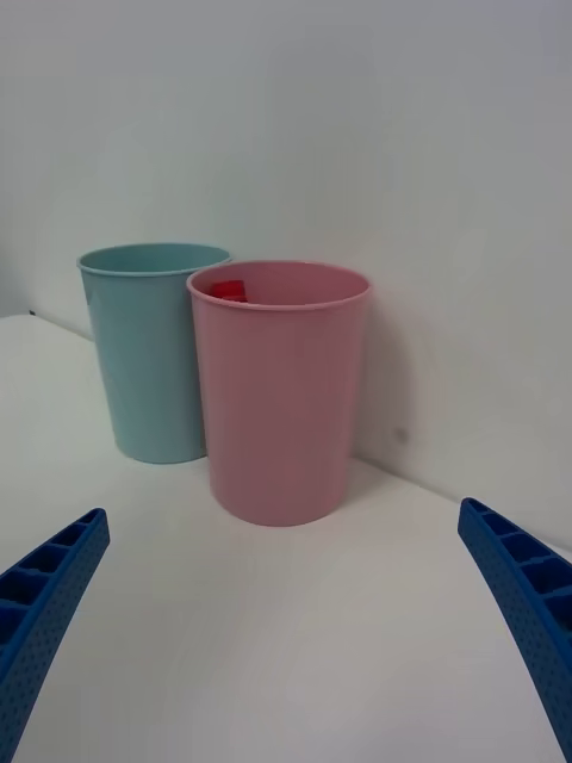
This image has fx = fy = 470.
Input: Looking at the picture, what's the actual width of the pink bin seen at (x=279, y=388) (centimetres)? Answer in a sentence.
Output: The pink bin seen at (x=279, y=388) measures 13.8 centimetres across.
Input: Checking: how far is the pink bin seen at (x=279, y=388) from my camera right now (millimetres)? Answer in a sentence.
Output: The distance from the camera to the pink bin seen at (x=279, y=388) is 379 millimetres.
